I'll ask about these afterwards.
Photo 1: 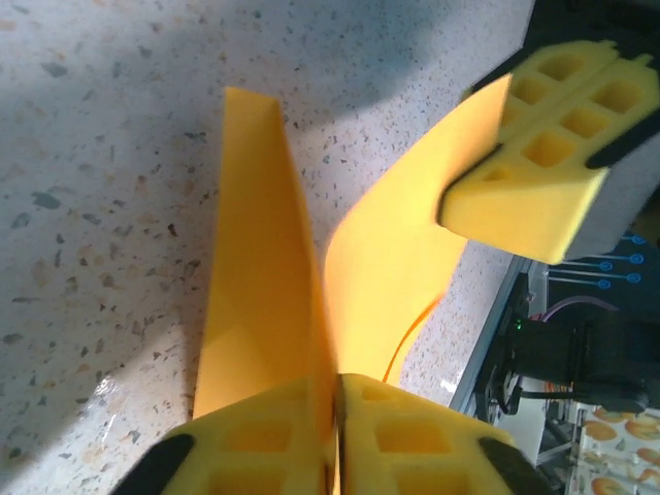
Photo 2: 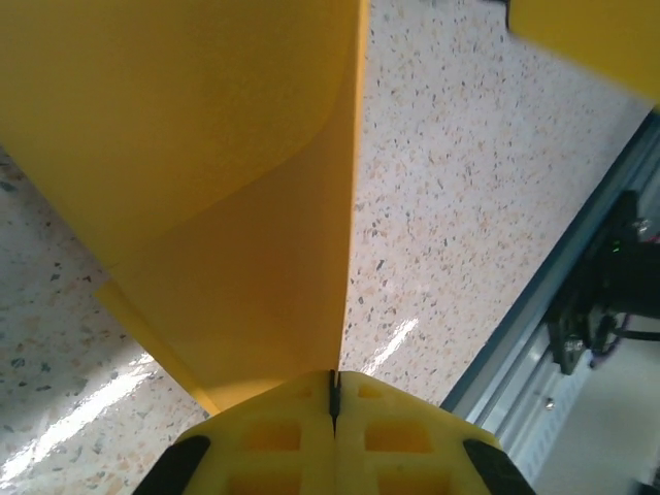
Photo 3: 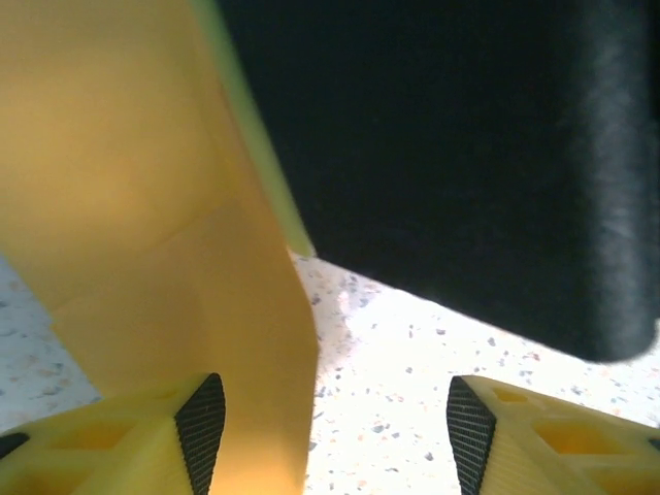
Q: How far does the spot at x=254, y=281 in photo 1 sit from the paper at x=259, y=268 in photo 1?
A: 4 millimetres
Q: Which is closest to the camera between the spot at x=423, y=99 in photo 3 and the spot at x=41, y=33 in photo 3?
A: the spot at x=423, y=99 in photo 3
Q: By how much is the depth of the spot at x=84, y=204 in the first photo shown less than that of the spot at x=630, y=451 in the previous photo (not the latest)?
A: 446 millimetres
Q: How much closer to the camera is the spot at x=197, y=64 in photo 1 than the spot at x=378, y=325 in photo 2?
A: 72 millimetres
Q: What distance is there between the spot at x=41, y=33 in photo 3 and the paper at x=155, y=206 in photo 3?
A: 47 millimetres
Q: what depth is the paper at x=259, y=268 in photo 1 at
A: 126 millimetres
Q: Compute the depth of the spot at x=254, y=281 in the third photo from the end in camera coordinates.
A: 125 millimetres
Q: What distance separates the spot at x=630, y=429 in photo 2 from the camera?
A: 522 millimetres
